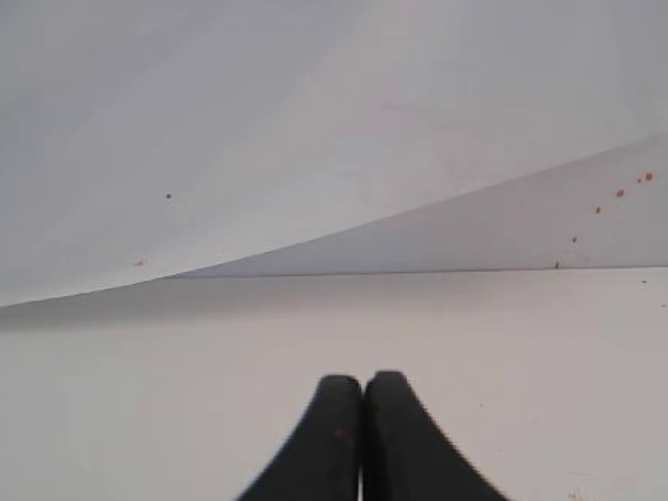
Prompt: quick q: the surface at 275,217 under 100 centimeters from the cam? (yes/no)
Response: yes

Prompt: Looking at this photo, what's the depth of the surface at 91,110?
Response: Looks like 58.3 centimeters.

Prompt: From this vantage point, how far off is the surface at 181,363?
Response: Maybe 58.1 centimeters.

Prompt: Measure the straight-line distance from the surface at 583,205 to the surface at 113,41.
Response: About 42.7 centimeters, straight-line.

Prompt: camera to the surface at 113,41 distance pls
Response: 56.3 centimeters, roughly.

